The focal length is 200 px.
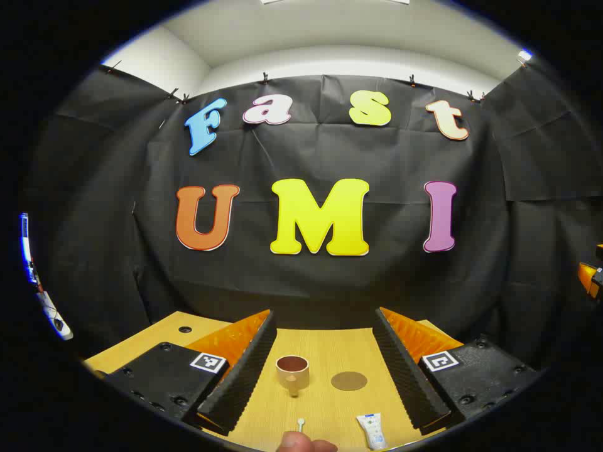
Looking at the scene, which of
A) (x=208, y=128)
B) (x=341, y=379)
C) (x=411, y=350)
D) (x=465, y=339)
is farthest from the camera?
(x=208, y=128)

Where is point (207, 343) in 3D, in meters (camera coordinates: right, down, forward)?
(-0.056, 0.073, 0.086)

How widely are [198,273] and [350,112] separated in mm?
1139

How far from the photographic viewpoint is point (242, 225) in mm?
834

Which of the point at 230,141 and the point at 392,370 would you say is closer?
the point at 392,370

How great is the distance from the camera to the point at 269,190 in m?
0.84

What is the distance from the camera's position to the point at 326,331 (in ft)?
2.31

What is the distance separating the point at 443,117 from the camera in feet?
2.40

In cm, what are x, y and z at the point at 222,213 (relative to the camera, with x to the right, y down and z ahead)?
(-36.0, -6.6, 85.6)

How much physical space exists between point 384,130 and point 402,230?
0.56 meters

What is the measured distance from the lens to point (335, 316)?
2.469 feet

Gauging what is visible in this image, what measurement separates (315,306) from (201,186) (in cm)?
81.9

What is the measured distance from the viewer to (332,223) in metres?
0.78

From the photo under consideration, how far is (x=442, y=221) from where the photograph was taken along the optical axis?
0.72 metres

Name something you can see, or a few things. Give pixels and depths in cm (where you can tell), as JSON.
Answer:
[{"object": "white toothpaste tube", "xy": [372, 430]}, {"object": "tan cup", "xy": [293, 372], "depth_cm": 33.7}, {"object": "toothbrush", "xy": [300, 424]}, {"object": "wooden desktop", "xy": [330, 351], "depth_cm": 54.5}, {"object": "round brown coaster", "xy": [348, 380], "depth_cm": 38.1}]

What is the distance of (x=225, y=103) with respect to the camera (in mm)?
940

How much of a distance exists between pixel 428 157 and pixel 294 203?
675mm

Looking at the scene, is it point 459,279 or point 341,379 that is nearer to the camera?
point 341,379
